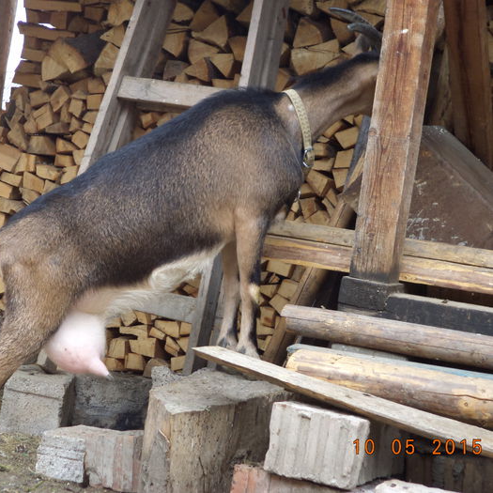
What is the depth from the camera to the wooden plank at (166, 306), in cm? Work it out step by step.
Edge pixels: (134, 306), (193, 319)
Actual span across the view ≈ 36.4 cm
Span in pixels = √((193 - 134)² + (319 - 306)²) = 60 px
Focal length ≈ 810 px
Depth = focal length · actual span / span in pixels = 810 · 36.4 / 60 = 491.4 cm
